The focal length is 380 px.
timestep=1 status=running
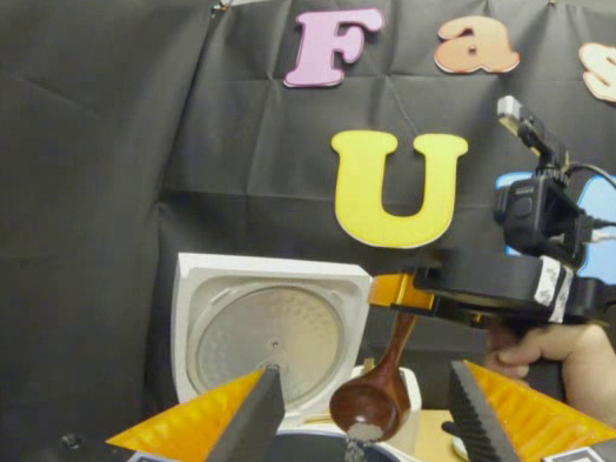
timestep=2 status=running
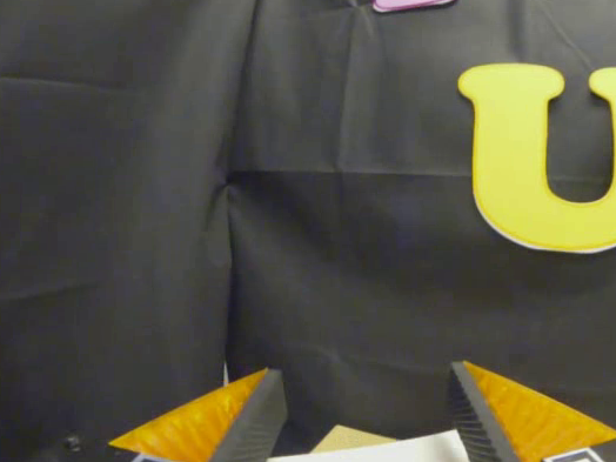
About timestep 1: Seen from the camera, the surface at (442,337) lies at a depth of 84.9cm.
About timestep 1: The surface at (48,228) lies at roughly 69.3cm from the camera.
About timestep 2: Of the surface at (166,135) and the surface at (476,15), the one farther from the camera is the surface at (166,135).
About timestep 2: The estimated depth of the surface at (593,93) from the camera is 42.3cm.
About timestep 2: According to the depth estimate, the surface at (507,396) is 10.6cm from the camera.
